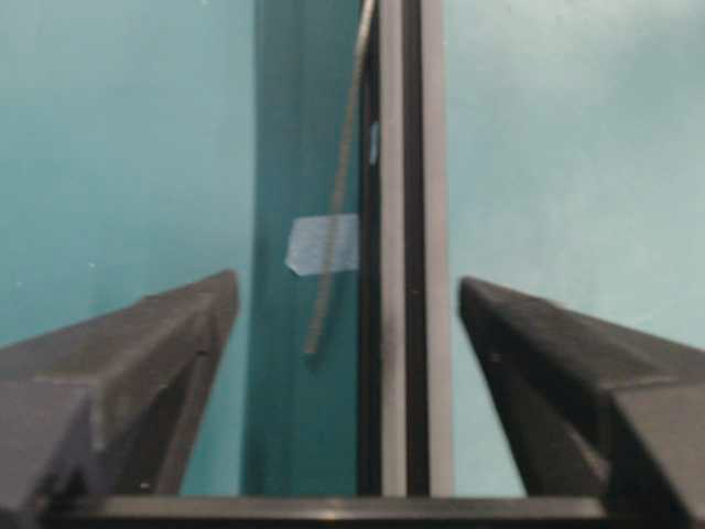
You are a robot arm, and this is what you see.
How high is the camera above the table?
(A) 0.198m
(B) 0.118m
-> A
